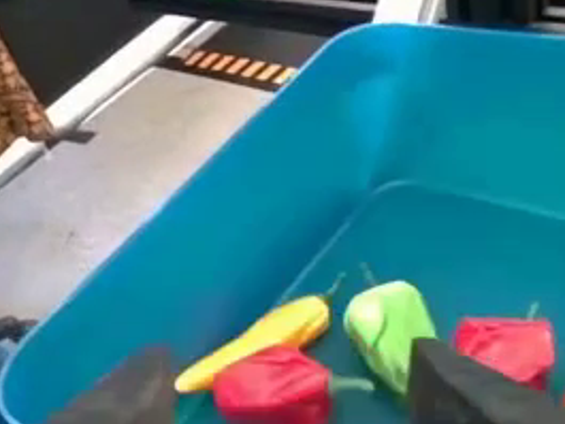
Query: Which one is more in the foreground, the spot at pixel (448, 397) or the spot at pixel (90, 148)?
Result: the spot at pixel (448, 397)
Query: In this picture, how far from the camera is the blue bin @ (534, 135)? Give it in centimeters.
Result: 24.2 centimetres
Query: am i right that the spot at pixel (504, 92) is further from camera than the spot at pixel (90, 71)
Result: no
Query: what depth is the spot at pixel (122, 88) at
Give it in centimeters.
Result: 214.1 centimetres
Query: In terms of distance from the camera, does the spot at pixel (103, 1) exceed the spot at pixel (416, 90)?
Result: yes
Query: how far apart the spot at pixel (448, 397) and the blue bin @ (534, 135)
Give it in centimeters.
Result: 17.2 centimetres
